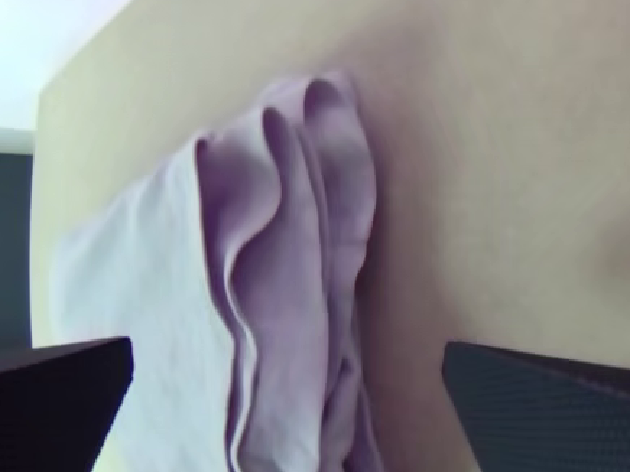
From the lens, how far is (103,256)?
0.724 ft

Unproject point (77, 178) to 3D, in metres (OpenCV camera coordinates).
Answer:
(-0.245, -0.059, 0.470)

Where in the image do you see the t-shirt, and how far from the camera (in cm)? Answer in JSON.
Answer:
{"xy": [278, 316], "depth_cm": 16.0}

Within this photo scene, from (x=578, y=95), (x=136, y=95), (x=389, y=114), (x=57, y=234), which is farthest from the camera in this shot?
(x=57, y=234)

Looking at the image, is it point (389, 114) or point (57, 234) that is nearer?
point (389, 114)

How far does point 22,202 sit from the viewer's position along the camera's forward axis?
1.513 metres

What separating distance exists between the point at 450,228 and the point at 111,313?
0.520 ft

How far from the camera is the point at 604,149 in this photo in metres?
0.115

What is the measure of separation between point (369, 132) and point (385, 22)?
0.042 meters

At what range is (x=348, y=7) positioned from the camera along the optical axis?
0.607 ft

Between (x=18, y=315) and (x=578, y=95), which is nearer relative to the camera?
(x=578, y=95)

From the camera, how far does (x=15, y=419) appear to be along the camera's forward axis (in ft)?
0.199

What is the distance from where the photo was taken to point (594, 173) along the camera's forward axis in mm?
117

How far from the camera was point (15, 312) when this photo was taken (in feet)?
4.934

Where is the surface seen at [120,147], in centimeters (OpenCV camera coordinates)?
(-15.4, -7.0, 37.0)

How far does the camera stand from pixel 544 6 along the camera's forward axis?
0.125 m

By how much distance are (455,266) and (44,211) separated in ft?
1.987

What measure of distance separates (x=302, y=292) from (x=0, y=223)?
1693 millimetres
